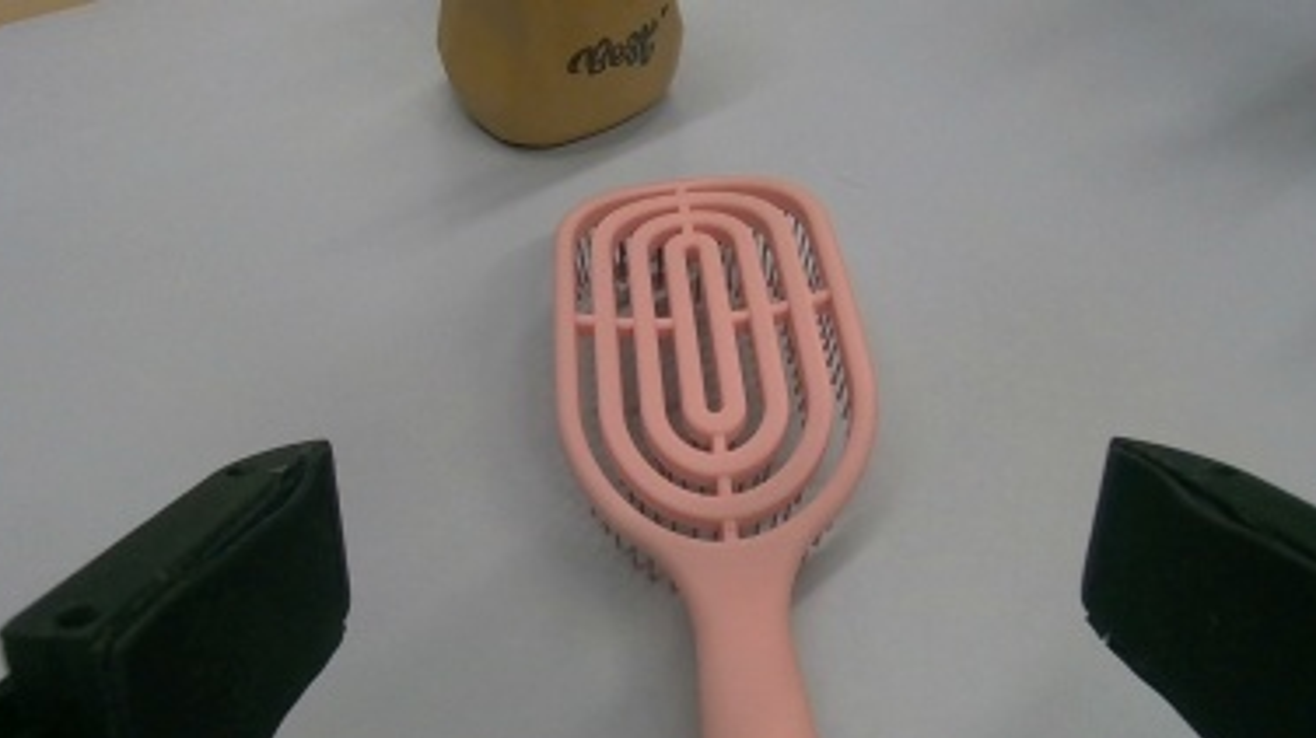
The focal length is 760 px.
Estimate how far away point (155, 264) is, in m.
0.231
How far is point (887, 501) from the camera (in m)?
0.200
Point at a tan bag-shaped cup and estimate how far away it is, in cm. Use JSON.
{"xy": [558, 64], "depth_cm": 23.7}
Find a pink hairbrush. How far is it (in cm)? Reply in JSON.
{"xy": [719, 410], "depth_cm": 17.6}
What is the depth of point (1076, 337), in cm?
23.3
